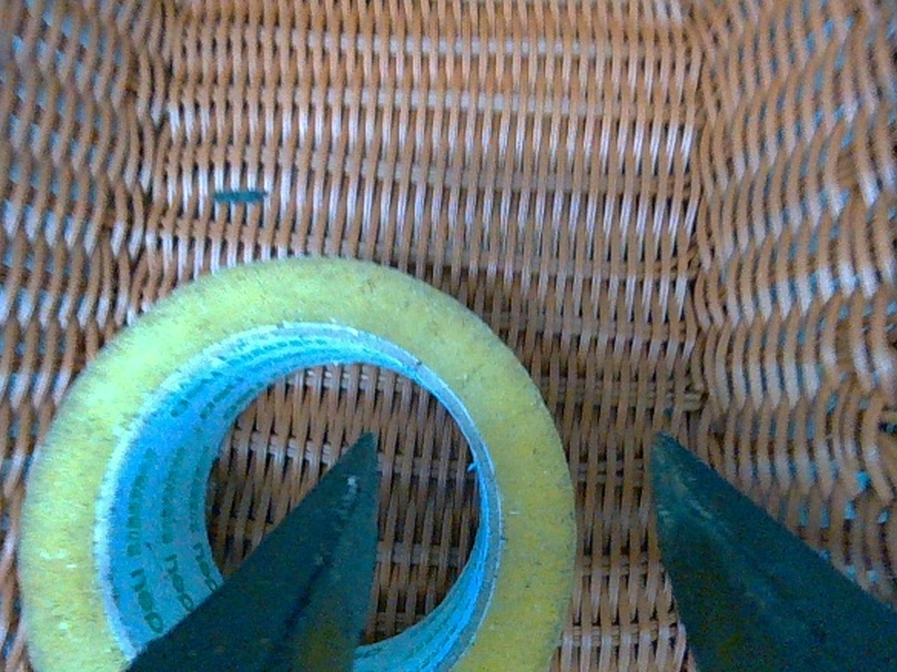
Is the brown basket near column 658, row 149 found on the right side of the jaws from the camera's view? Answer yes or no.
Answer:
yes
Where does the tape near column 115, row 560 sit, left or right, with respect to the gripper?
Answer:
left
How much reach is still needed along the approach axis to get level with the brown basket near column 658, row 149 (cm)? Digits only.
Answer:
11.1
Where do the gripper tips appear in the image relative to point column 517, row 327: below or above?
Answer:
below
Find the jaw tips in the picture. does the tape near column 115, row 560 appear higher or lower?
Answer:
lower
